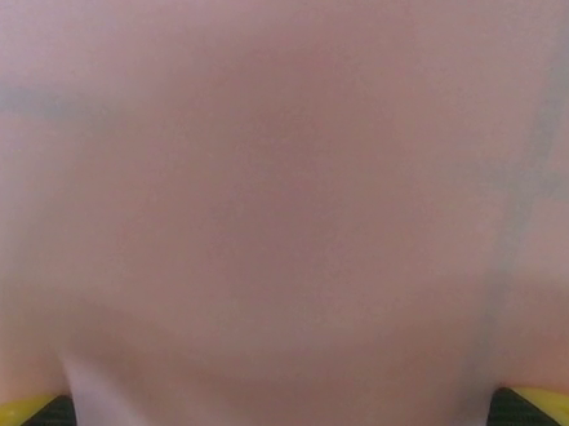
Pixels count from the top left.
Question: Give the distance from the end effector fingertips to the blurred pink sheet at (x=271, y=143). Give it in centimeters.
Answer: 5.0 centimeters

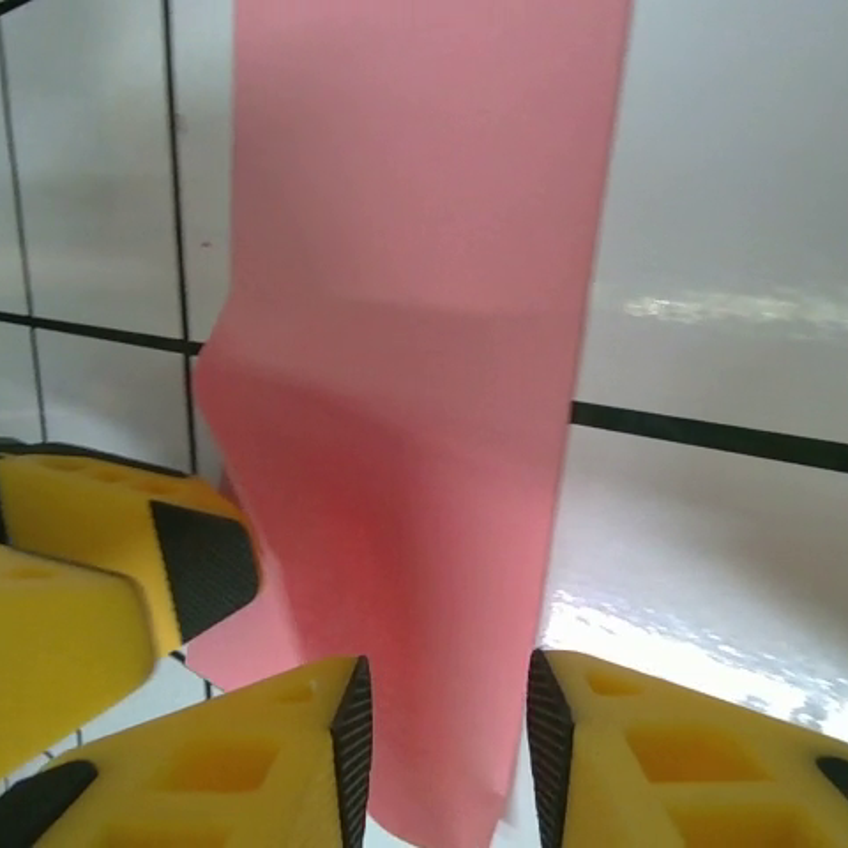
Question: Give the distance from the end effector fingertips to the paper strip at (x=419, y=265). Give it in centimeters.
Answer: 7.7 centimeters

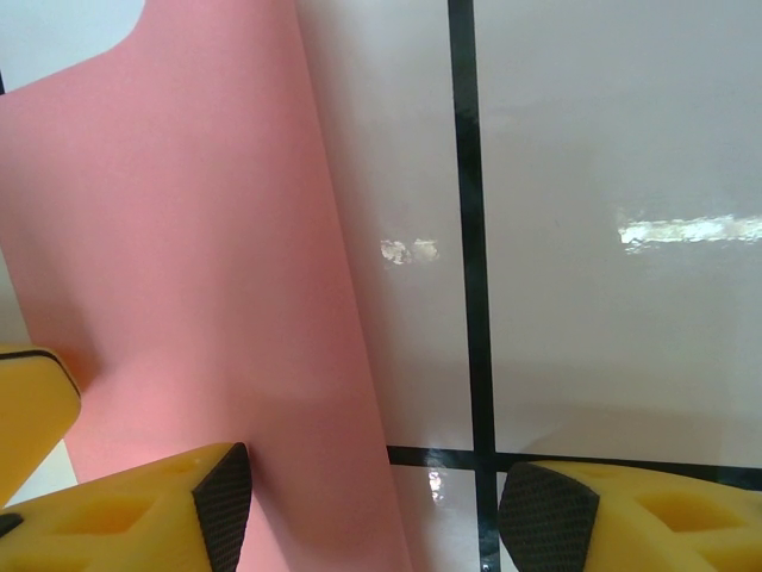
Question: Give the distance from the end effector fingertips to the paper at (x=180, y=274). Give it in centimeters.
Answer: 5.5 centimeters

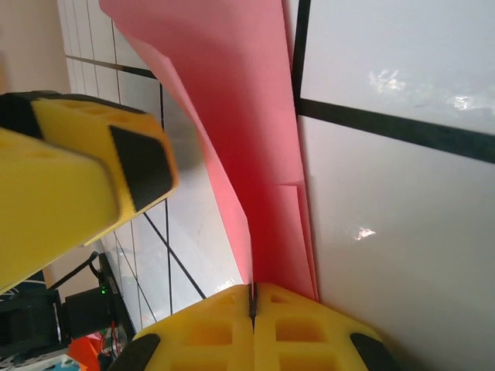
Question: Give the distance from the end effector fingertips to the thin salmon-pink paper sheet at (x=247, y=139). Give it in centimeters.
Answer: 4.9 centimeters

